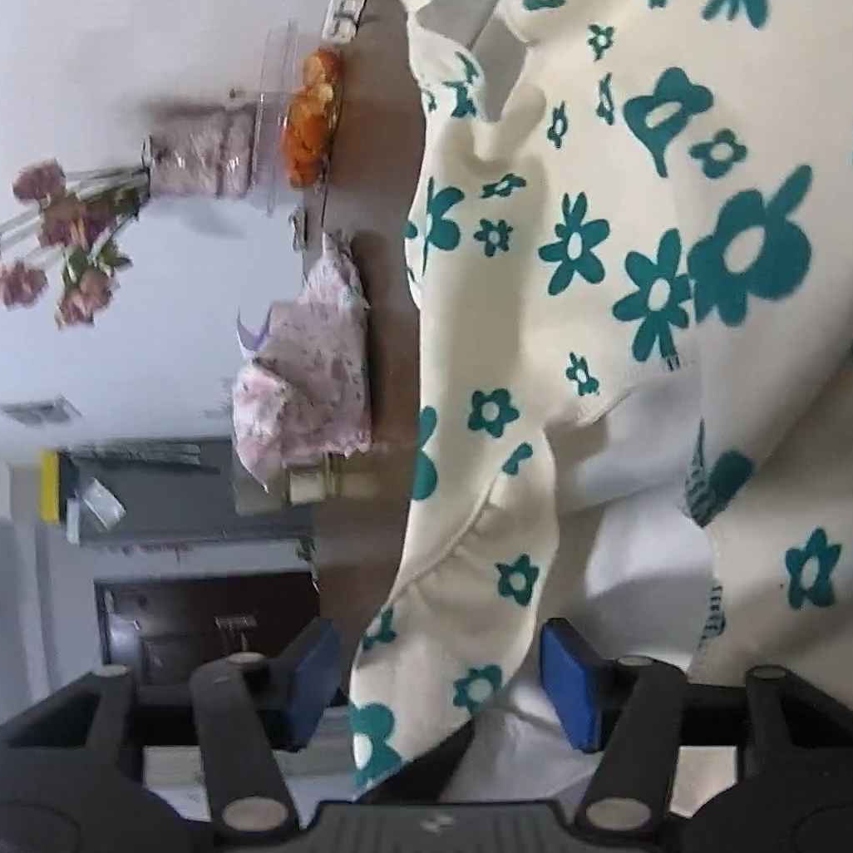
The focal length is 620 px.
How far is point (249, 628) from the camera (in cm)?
413.1
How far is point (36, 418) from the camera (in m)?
2.286
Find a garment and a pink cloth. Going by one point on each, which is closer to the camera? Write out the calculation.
Garment: at (783, 143), depth ≈ 8.0 cm
Pink cloth: at (303, 394), depth ≈ 41.9 cm
Comparison: 8.0 < 41.9
Answer: garment
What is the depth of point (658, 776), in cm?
6.2
